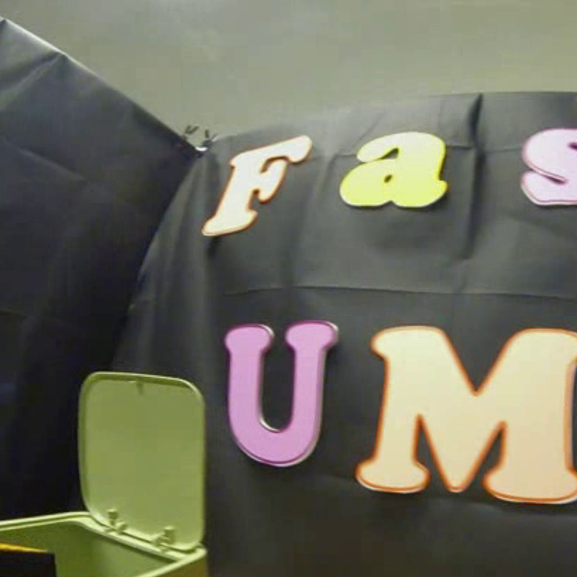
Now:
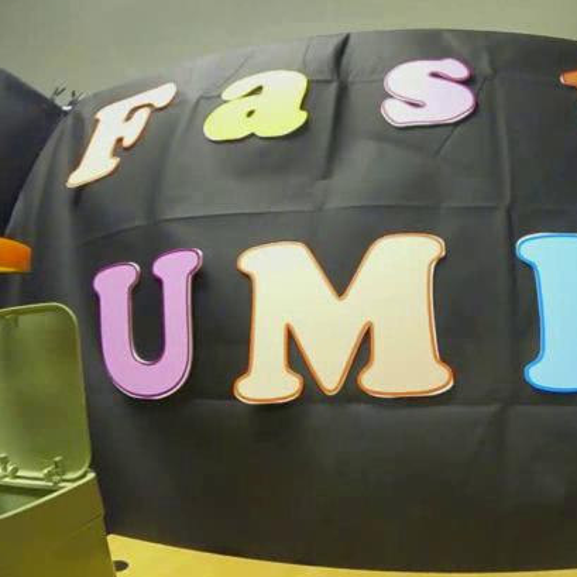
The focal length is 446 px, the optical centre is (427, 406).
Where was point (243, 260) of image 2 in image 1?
[379, 341]
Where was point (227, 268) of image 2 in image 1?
[362, 348]
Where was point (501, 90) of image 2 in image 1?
out of view
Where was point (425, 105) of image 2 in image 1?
[566, 181]
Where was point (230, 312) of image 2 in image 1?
[362, 392]
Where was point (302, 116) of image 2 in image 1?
[441, 186]
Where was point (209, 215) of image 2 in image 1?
[346, 287]
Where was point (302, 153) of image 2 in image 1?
[442, 227]
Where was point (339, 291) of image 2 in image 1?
[475, 386]
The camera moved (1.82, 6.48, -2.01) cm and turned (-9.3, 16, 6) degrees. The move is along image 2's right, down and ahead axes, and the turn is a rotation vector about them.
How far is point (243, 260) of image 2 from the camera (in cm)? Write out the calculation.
In image 1: (379, 341)
Lens distortion: too large to triangulate
Estimated depth ≈ 72.9 cm
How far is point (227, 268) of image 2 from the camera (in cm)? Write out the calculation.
In image 1: (362, 348)
Lens distortion: too large to triangulate
Estimated depth ≈ 73.3 cm
